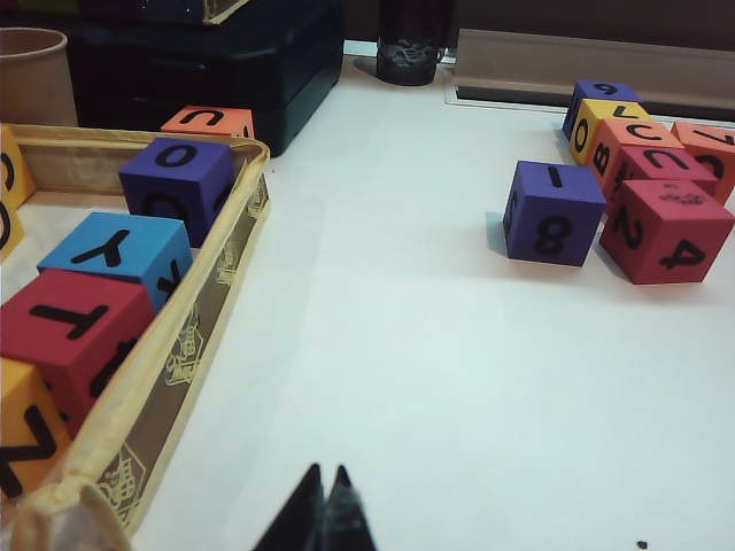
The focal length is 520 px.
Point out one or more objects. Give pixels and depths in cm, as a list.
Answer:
- fabric-edged tray [172, 356]: 22.9 cm

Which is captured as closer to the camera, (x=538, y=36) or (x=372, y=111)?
(x=372, y=111)

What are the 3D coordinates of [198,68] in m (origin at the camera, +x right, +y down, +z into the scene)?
(-0.135, -0.158, 0.395)

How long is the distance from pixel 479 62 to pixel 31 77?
1.604 feet

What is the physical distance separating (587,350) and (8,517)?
0.28m

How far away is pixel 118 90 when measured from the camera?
41.4 cm

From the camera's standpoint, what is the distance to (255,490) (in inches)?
8.51

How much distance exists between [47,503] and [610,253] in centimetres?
34.7

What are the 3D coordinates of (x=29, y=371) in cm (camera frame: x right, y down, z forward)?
(-12.9, 3.5, 19.4)

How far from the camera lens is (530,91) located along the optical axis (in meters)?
0.64

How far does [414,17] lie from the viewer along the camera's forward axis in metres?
0.59

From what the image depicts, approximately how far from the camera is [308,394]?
0.841 feet

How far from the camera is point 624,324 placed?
0.31 metres

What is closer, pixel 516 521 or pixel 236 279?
pixel 516 521

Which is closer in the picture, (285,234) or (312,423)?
(312,423)

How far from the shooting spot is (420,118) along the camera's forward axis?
54.7cm

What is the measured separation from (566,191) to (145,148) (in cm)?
27.2

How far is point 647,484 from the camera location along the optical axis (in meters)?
0.23
